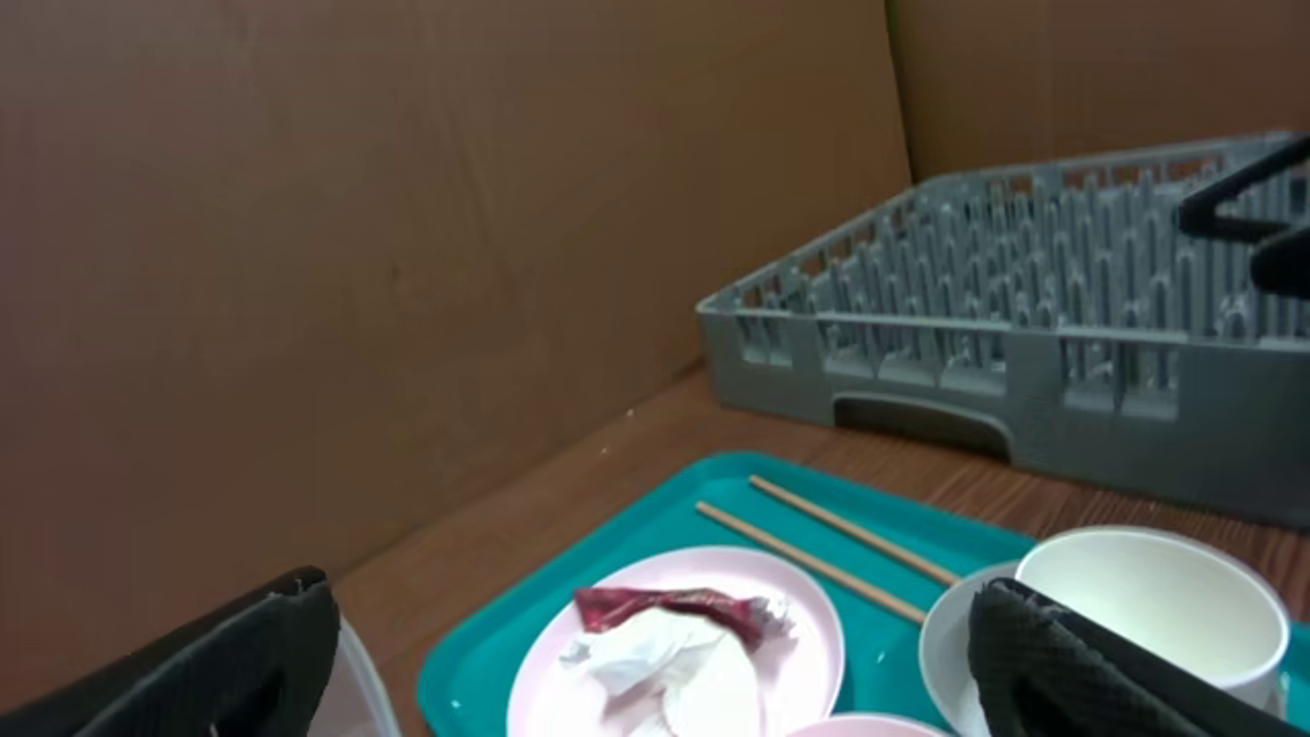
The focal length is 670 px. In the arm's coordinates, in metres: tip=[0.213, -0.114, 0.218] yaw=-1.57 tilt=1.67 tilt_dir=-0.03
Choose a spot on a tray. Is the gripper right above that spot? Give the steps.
Tray: pixel (465, 678)
Going straight down, the gripper lands: below the image
Gap right in the image ≈ -0.187 m
Gap up in the image ≈ 0.249 m
Image right, in the arm's axes = (cos(yaw), sin(yaw)) = (cos(-1.57), sin(-1.57)) = (0.001, -1.000)
Image up, in the arm's axes = (-sin(yaw), cos(yaw)) = (1.000, 0.001)
Move = gap right · image right + gap up · image up = -0.187 · (0.001, -1.000) + 0.249 · (1.000, 0.001) = (0.249, 0.187) m
New position = tip + move = (0.213, -0.114) + (0.249, 0.187) = (0.462, 0.073) m
Length of the move = √(0.249² + 0.187²) = 0.311 m
Lined up (within 0.02 m)? 0.311 ≥ 0.02, so no
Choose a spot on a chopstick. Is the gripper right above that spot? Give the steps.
Chopstick: pixel (739, 525)
Going straight down, the gripper lands: below the image
Gap right in the image ≈ 0.003 m
Gap up in the image ≈ 0.334 m
Image right, in the arm's axes = (cos(yaw), sin(yaw)) = (cos(-1.57), sin(-1.57)) = (0.001, -1.000)
Image up, in the arm's axes = (-sin(yaw), cos(yaw)) = (1.000, 0.001)
Move = gap right · image right + gap up · image up = 0.003 · (0.001, -1.000) + 0.334 · (1.000, 0.001) = (0.334, -0.003) m
New position = tip + move = (0.213, -0.114) + (0.334, -0.003) = (0.547, -0.117) m
Length of the move = √(0.334² + (-0.003)²) = 0.334 m
Lined up (within 0.02 m)? 0.334 ≥ 0.02, so no
